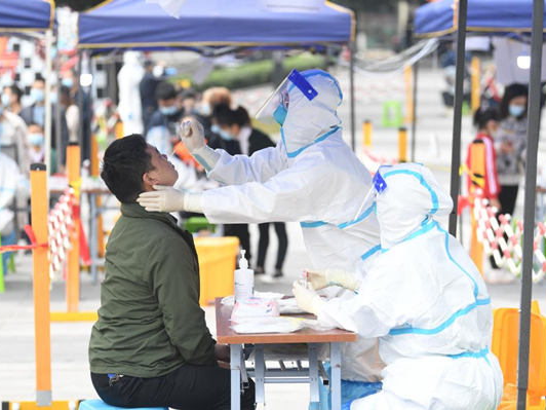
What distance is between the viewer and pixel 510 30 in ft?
55.1

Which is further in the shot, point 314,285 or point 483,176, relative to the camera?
point 483,176

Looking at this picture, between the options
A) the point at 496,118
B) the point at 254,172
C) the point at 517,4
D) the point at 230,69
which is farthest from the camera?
the point at 230,69

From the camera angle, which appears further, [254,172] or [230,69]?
[230,69]

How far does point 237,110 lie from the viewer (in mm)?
19130

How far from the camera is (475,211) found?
52.0 ft

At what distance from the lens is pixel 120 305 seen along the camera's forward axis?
791 centimetres

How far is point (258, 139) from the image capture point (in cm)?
1877

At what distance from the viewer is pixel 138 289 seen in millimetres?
7842

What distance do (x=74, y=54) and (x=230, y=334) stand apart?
23.0 metres

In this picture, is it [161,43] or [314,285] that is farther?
[161,43]

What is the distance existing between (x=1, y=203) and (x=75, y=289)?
2.53 meters

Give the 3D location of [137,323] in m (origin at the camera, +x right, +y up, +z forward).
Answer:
(-0.55, -0.48, 7.87)

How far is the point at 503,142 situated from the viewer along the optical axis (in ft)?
63.6

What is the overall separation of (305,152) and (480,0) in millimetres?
7718

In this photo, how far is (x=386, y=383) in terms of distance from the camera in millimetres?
7323

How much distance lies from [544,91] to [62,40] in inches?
388

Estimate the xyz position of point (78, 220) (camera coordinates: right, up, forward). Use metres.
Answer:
(-1.69, -0.13, 16.96)

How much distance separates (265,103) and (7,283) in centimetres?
1008

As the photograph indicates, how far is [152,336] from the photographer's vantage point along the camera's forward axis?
787 centimetres

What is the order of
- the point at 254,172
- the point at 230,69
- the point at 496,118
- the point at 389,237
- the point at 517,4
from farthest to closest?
the point at 230,69 → the point at 496,118 → the point at 517,4 → the point at 254,172 → the point at 389,237

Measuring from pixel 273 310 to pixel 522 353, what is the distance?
3.49ft

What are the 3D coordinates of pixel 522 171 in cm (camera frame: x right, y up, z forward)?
(253, 34, 1974)
